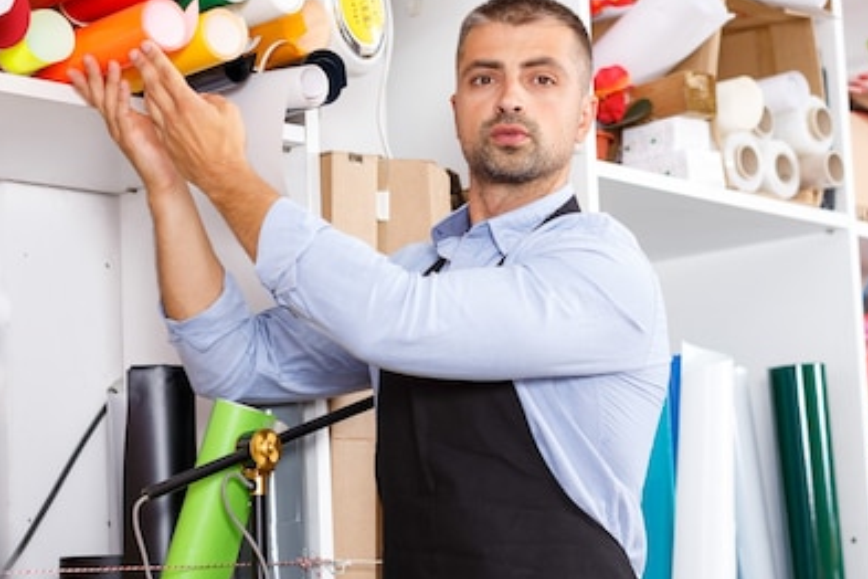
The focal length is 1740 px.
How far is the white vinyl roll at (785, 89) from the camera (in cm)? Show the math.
Edges: (763, 98), (809, 84)
Real size ≈ 8.2 cm
Size in the image = √((809 - 763)² + (98 - 84)²) = 48 px
Distance from the camera = focal length × real size / size in the image = 1740 × 8.2 / 48 = 297.2 cm
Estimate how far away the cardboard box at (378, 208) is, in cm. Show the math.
Edges: (320, 198), (453, 198)
Real size ≈ 17.7 cm
Size in the image = 453 - 320 = 133 px
Distance from the camera = focal length × real size / size in the image = 1740 × 17.7 / 133 = 231.6 cm
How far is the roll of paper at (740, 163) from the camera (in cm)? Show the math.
Edges: (742, 132), (742, 192)
Real size ≈ 9.8 cm
Size in the image = 192 - 132 = 60 px
Distance from the camera = focal length × real size / size in the image = 1740 × 9.8 / 60 = 284.2 cm
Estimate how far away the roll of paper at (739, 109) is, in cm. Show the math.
Edges: (739, 76), (739, 132)
Real size ≈ 9.1 cm
Size in the image = 132 - 76 = 56 px
Distance from the camera = focal length × real size / size in the image = 1740 × 9.1 / 56 = 282.8 cm
